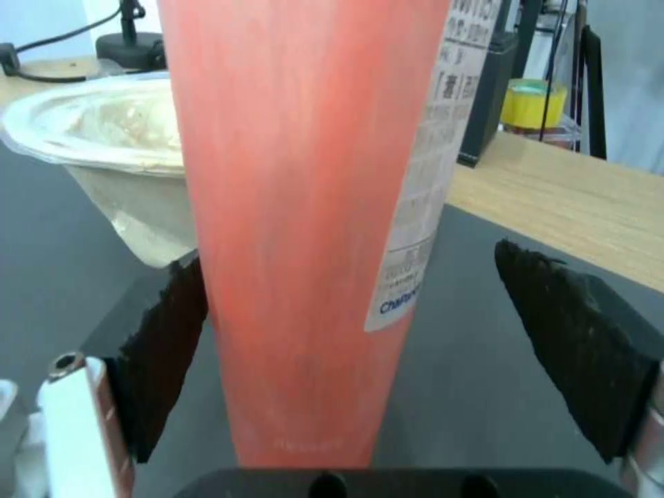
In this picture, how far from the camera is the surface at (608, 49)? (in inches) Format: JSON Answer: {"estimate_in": 80.5}
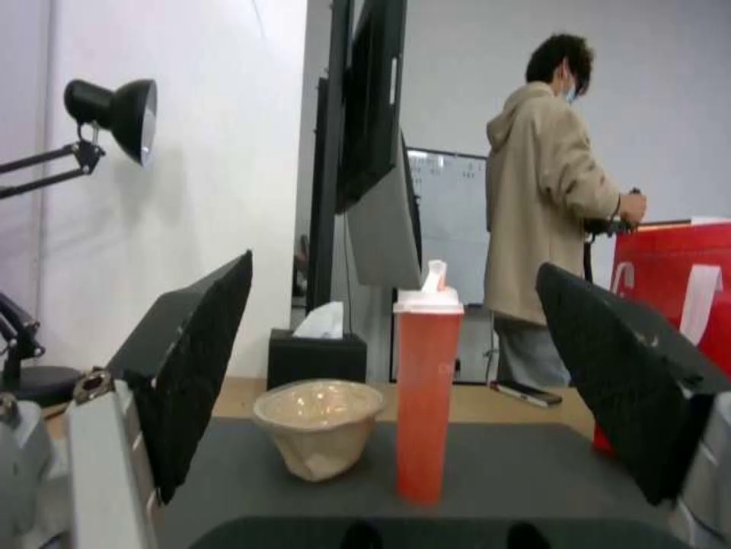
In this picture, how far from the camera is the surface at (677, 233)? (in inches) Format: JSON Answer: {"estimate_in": 18.6}
